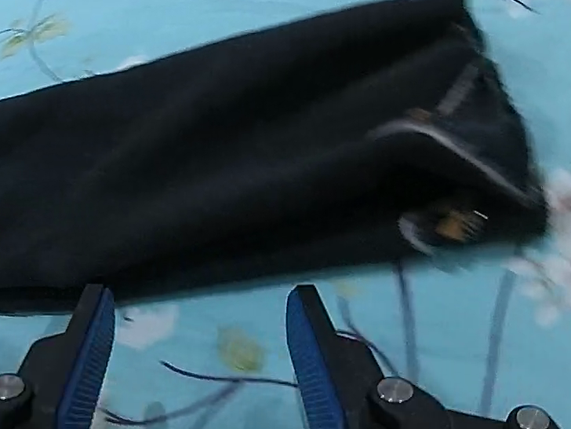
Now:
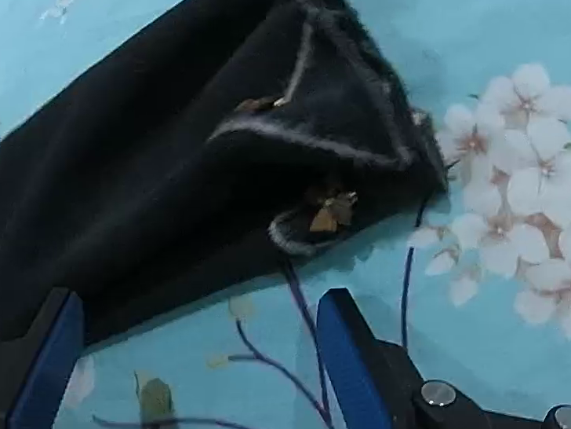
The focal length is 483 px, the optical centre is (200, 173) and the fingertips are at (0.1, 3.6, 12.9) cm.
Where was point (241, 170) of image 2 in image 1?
[395, 167]
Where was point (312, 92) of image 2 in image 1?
[467, 121]
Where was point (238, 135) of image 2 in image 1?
[411, 134]
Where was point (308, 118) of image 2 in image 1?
[473, 140]
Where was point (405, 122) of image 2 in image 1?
[533, 169]
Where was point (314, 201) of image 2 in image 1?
[444, 211]
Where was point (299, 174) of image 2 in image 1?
[437, 185]
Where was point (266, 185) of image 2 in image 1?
[407, 186]
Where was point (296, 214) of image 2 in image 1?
[423, 218]
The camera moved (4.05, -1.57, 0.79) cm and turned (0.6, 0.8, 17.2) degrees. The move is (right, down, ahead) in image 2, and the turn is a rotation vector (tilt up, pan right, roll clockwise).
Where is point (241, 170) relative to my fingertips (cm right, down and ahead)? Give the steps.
Same point in image 1: (395, 167)
Lens distortion: too large to triangulate
Estimated depth ≈ 12.2 cm
Right of the camera = (x - centre x) × depth / focal length = (241 - 200) × 12.2 / 483 = 1.0 cm
Down from the camera = (y - centre y) × depth / focal length = (170 - 173) × 12.2 / 483 = -0.1 cm
Offset = (right, down, depth) - fingertips = (1.0, -0.1, 12.2) - (0.1, 3.6, 12.9) = (0.9, -3.7, -0.7) cm
Between the fingers? no
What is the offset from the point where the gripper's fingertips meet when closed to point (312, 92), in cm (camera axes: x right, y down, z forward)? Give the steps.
Same point in image 1: (467, 121)
Lens distortion: too large to triangulate
Estimated depth ≈ 12.1 cm
Right of the camera = (x - centre x) × depth / focal length = (312 - 200) × 12.1 / 483 = 2.8 cm
Down from the camera = (y - centre y) × depth / focal length = (92 - 173) × 12.1 / 483 = -2.0 cm
Offset = (right, down, depth) - fingertips = (2.8, -2.0, 12.1) - (0.1, 3.6, 12.9) = (2.7, -5.6, -0.8) cm
Between the fingers? no
